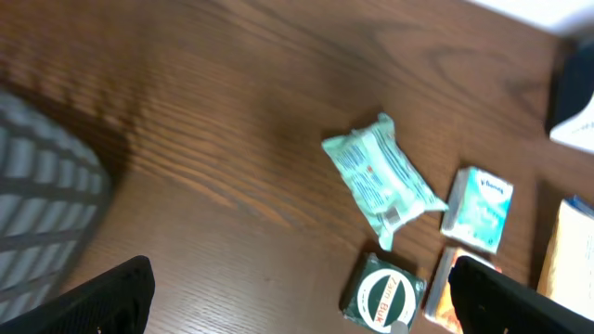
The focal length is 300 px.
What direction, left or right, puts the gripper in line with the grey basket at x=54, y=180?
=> Left for the grey basket at x=54, y=180.
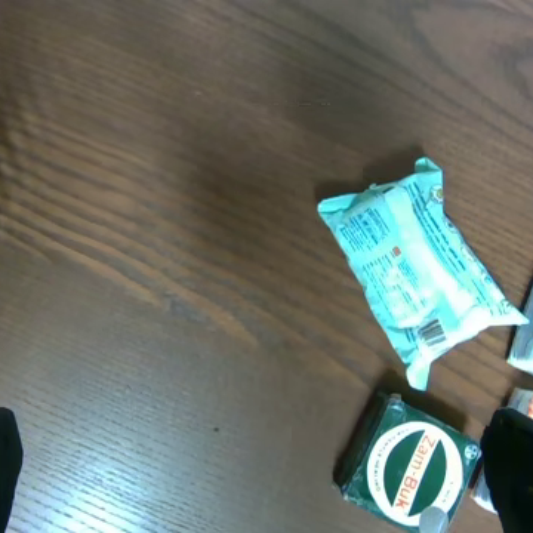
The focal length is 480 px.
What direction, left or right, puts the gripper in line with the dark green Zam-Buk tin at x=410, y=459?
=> Right for the dark green Zam-Buk tin at x=410, y=459.
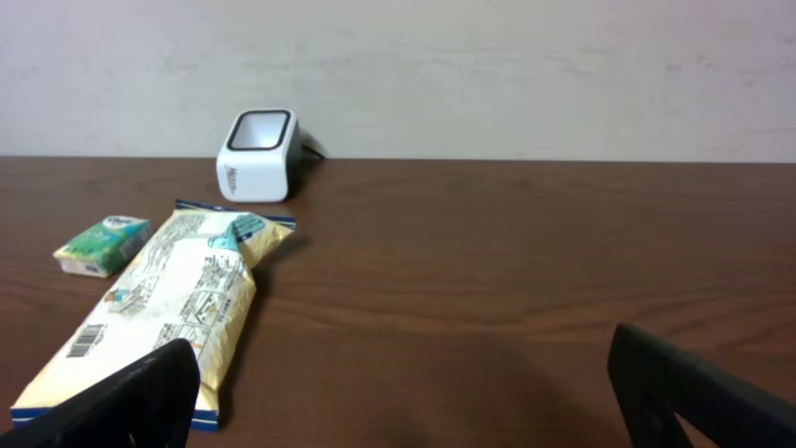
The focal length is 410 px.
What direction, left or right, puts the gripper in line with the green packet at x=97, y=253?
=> Left for the green packet at x=97, y=253.
